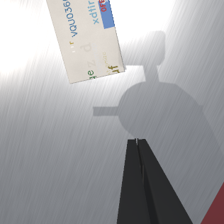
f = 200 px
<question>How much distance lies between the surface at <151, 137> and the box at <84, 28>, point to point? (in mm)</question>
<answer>About 155 mm.</answer>
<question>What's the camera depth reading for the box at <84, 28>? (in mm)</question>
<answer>About 192 mm.</answer>
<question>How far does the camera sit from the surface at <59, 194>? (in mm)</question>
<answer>About 289 mm.</answer>
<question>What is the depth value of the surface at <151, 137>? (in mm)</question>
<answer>About 256 mm.</answer>
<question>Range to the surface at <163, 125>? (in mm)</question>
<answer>About 250 mm.</answer>
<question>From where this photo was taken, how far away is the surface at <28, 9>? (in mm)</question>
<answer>About 213 mm.</answer>
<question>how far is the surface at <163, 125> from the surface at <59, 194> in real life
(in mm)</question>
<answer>About 175 mm.</answer>
